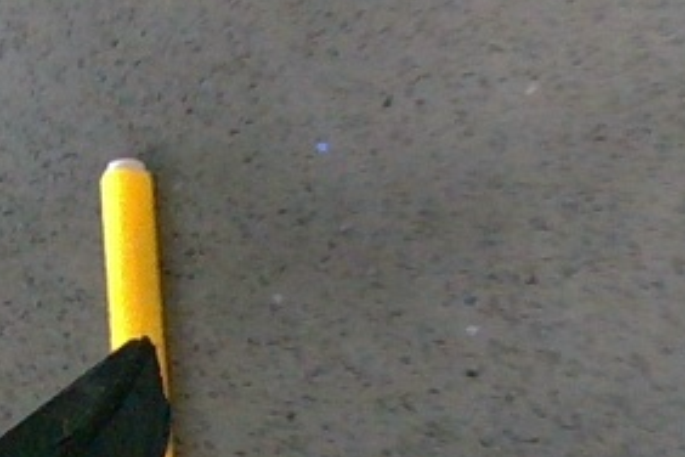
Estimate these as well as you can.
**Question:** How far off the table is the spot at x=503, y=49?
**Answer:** Around 0mm

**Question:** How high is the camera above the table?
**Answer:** Around 280mm

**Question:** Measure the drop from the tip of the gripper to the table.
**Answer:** Around 179mm

